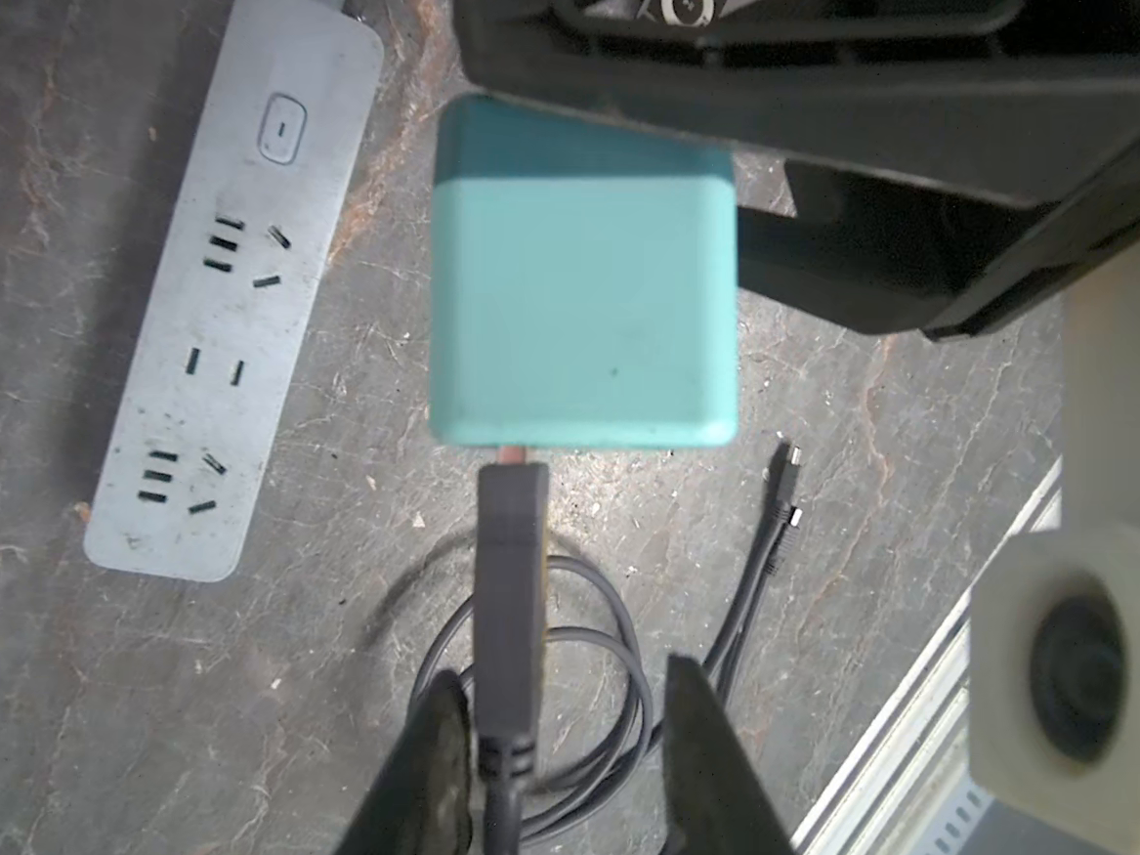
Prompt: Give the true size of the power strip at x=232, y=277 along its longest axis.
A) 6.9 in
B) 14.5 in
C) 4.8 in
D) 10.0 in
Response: A) 6.9 in

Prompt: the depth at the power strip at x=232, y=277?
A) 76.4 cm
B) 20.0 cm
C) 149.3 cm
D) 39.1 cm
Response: B) 20.0 cm

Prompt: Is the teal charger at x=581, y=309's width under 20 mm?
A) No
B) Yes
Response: A) No

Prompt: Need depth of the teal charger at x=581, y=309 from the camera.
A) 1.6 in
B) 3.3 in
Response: B) 3.3 in

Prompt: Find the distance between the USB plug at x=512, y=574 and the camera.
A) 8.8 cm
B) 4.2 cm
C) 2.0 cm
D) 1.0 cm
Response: A) 8.8 cm

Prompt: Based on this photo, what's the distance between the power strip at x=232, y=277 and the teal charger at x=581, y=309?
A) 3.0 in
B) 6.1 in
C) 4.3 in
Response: B) 6.1 in

